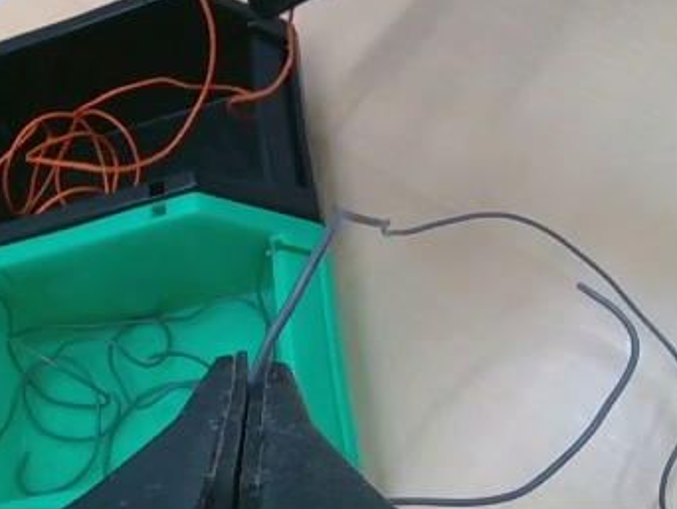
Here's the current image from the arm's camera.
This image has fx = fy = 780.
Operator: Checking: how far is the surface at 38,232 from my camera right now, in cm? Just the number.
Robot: 31.7
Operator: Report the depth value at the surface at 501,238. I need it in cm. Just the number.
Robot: 35.4
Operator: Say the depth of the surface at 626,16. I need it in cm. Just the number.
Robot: 39.0
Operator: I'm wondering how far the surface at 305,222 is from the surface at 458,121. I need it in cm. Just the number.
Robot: 10.1
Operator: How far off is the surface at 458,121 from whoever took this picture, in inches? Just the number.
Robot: 15.2
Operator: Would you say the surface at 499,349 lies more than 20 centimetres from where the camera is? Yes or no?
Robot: Yes
